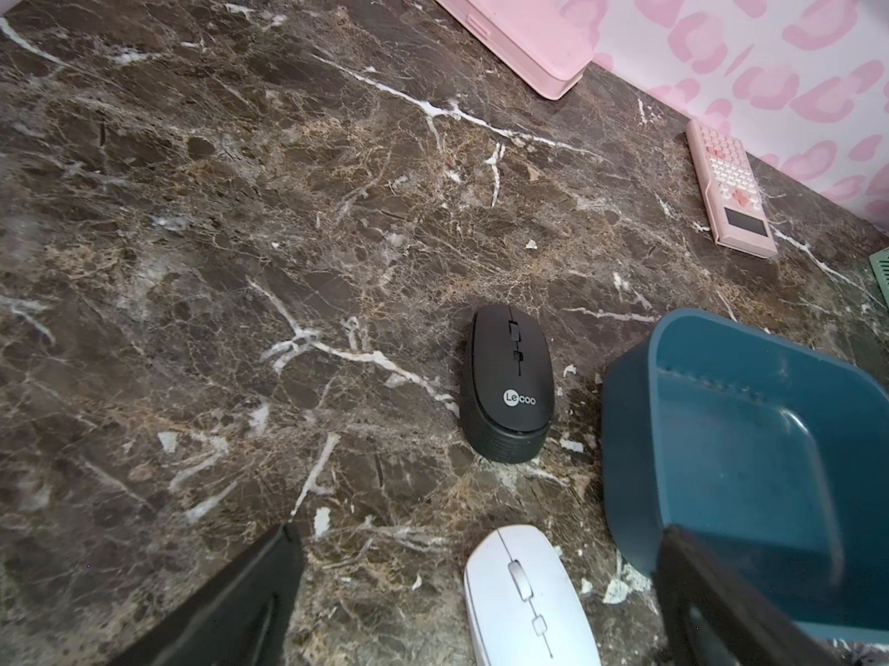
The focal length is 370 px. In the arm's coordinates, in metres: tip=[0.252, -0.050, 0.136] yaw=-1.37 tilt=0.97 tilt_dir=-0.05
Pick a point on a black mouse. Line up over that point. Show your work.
Black mouse: pixel (506, 383)
Spot straight below the gripper: (396, 536)
Error right in the picture ≈ 0.052 m
Error up in the picture ≈ 0.075 m
Picture right, in the arm's axes = (cos(yaw), sin(yaw)) = (cos(-1.37), sin(-1.37)) = (0.199, -0.980)
Picture up, in the arm's axes = (-sin(yaw), cos(yaw)) = (0.980, 0.199)
Move = error right × picture right + error up × picture up = 0.052 × (0.199, -0.980) + 0.075 × (0.980, 0.199) = (0.084, -0.036) m
New position = tip + move = (0.252, -0.050) + (0.084, -0.036) = (0.336, -0.086) m
Length of the move = √(0.084² + (-0.036)²) = 0.091 m
Already lined up (within 0.02 m)? 0.091 ≥ 0.02, so no
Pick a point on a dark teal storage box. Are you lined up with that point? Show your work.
Dark teal storage box: pixel (763, 461)
Spot straight below the gripper: (396, 536)
Error right in the picture ≈ 0.288 m
Error up in the picture ≈ 0.047 m
Picture right, in the arm's axes = (cos(yaw), sin(yaw)) = (cos(-1.37), sin(-1.37)) = (0.199, -0.980)
Picture up, in the arm's axes = (-sin(yaw), cos(yaw)) = (0.980, 0.199)
Move = error right × picture right + error up × picture up = 0.288 × (0.199, -0.980) + 0.047 × (0.980, 0.199) = (0.103, -0.273) m
New position = tip + move = (0.252, -0.050) + (0.103, -0.273) = (0.355, -0.323) m
Length of the move = √(0.103² + (-0.273)²) = 0.292 m
Lined up (within 0.02 m)? 0.292 ≥ 0.02, so no
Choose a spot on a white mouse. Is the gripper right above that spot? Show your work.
White mouse: pixel (528, 600)
Spot straight below the gripper: (396, 536)
Error right in the picture ≈ 0.064 m
Error up in the picture ≈ -0.027 m
Picture right, in the arm's axes = (cos(yaw), sin(yaw)) = (cos(-1.37), sin(-1.37)) = (0.199, -0.980)
Picture up, in the arm's axes = (-sin(yaw), cos(yaw)) = (0.980, 0.199)
Move = error right × picture right + error up × picture up = 0.064 × (0.199, -0.980) + (-0.027) × (0.980, 0.199) = (-0.014, -0.068) m
New position = tip + move = (0.252, -0.050) + (-0.014, -0.068) = (0.238, -0.118) m
Length of the move = √((-0.014)² + (-0.068)²) = 0.069 m
Lined up (within 0.02 m)? 0.069 ≥ 0.02, so no
